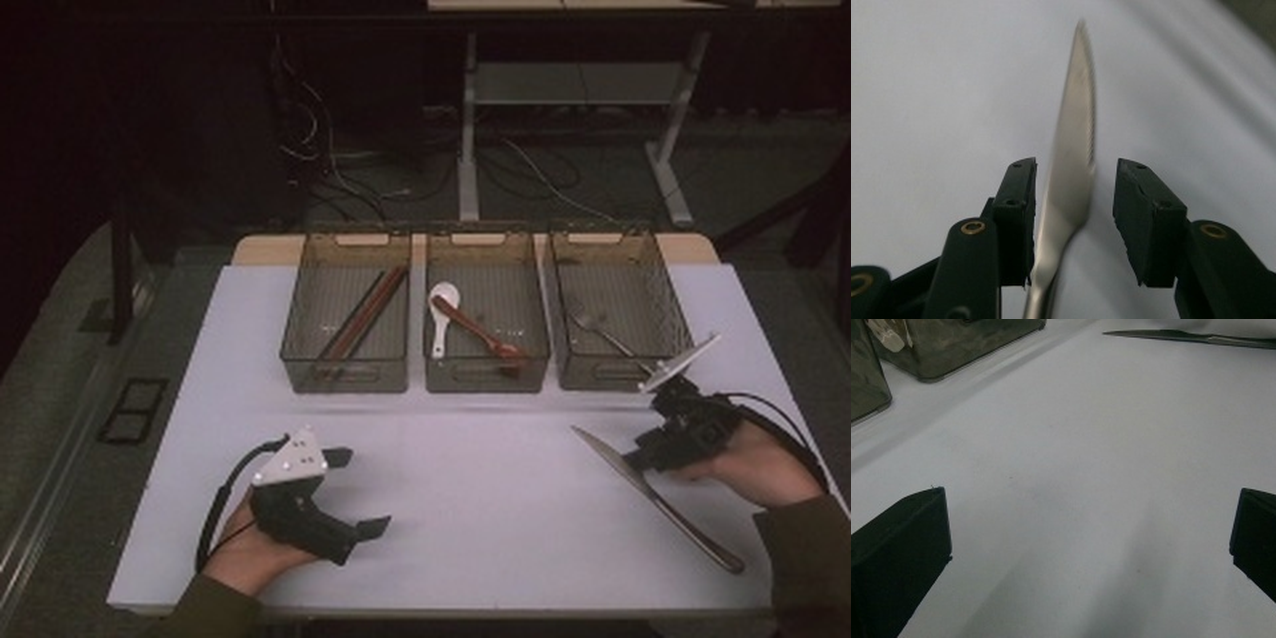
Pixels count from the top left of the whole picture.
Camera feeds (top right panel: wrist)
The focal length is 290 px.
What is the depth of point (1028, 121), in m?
0.141
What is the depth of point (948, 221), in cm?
14.1
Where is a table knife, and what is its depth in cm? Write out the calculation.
Location: (1068, 180)
Edge pixels: (1051, 169), (1092, 176)
Span in pixels = √((1092 − 1051)² + (176 − 169)²) = 42 px
Actual span ≈ 2.0 cm
Depth = focal length × actual span / span in pixels = 290 × 2.0 / 42 = 13.8 cm
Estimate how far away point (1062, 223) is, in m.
0.133
